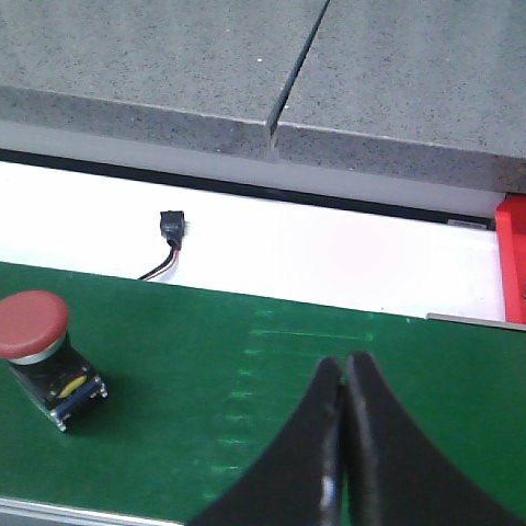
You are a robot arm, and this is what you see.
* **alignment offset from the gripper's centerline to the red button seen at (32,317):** left 15.7 centimetres and down 5.5 centimetres
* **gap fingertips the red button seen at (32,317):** 21.8 centimetres
